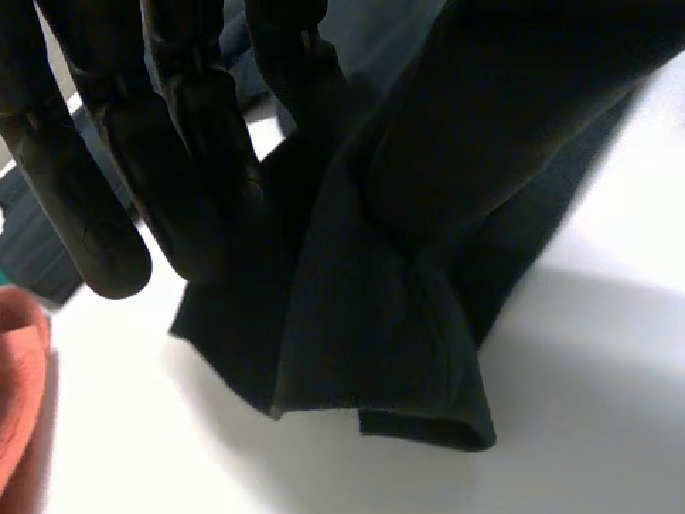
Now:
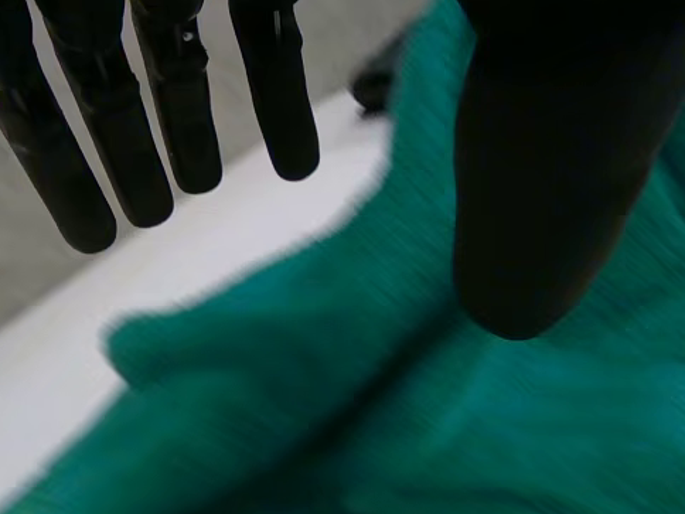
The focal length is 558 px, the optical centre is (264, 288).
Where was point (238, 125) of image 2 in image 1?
out of view
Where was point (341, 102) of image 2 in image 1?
out of view
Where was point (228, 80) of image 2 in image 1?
out of view
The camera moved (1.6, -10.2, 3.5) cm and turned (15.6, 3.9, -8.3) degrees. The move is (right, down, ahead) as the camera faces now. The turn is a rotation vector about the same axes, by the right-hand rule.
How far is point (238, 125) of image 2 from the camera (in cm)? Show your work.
Match in image 1: out of view, so can't triangulate
Depth by eye: about 82.7 cm
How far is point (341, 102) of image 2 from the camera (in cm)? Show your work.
Match in image 1: out of view, so can't triangulate
Depth by eye: about 83.1 cm
